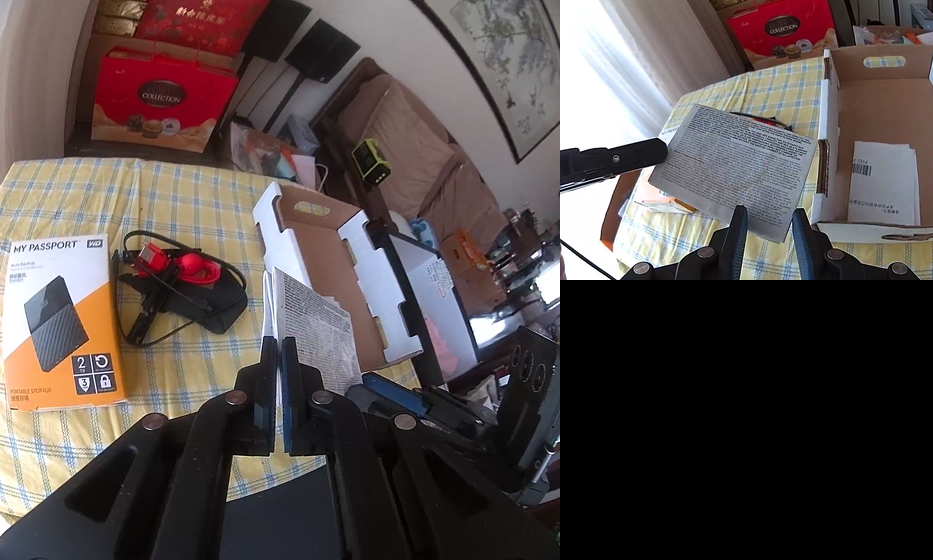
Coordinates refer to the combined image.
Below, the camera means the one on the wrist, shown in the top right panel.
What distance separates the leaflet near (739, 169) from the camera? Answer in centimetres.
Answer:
It's roughly 13.6 centimetres from the lens.
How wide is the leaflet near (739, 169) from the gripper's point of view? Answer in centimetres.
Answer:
Somewhere near 7.3 centimetres.
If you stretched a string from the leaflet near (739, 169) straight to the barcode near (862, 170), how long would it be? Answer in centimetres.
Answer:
They're about 14.1 centimetres apart.
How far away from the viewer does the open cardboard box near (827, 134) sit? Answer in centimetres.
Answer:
Somewhere near 19.8 centimetres.
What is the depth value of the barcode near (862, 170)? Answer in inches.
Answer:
Its depth is about 8.4 inches.
